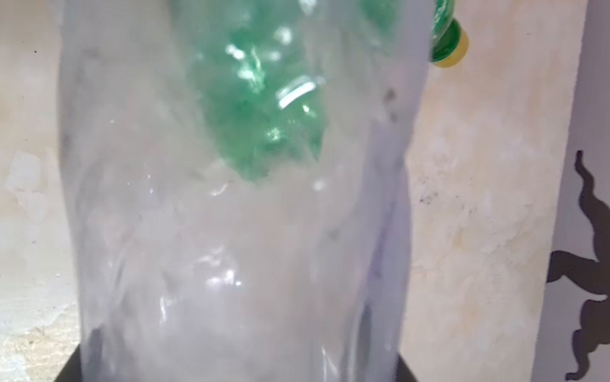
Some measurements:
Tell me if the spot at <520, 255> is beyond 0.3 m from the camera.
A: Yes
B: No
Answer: A
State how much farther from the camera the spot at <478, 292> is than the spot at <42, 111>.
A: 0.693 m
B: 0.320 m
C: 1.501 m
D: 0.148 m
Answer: B
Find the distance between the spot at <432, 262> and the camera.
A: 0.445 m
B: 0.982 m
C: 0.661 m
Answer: A
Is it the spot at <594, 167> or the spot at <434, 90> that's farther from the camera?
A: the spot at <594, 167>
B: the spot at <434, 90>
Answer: A
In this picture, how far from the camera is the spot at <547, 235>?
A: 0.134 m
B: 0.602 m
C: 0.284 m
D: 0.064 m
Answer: B
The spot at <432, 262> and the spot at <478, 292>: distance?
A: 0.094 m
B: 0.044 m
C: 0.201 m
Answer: A
